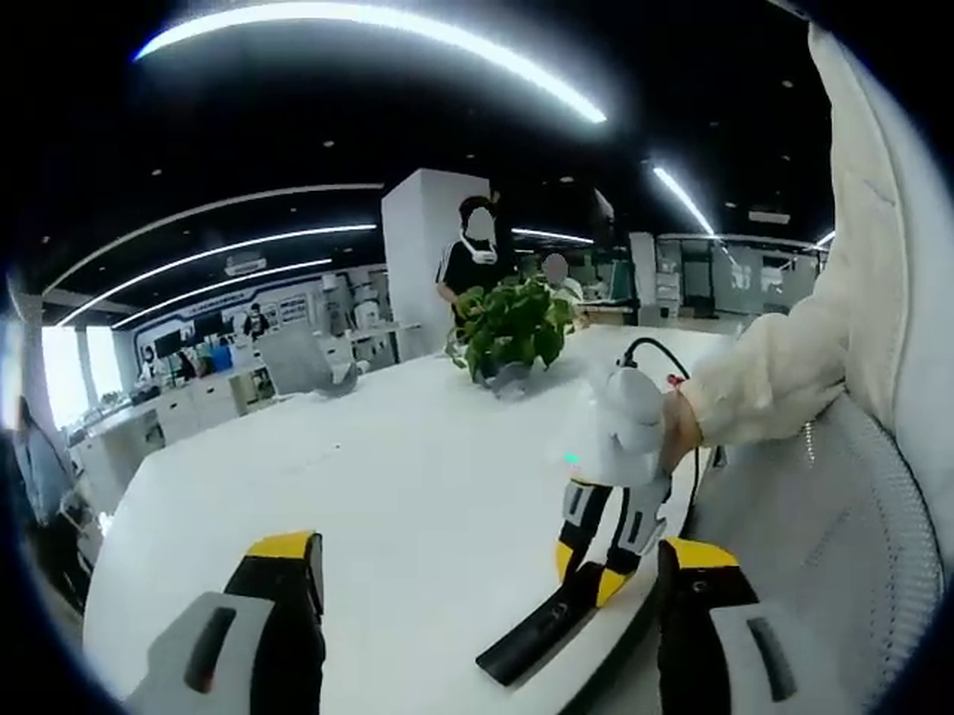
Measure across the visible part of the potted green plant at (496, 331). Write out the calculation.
Physical size ≈ 38.8 cm
Endpoints: (447, 344), (573, 311)
Size in the image = sqrt((573 - 447)^2 + (344 - 311)^2) = 130 px
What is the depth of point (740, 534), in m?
0.24
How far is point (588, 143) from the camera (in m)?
2.41
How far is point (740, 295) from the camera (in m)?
3.73
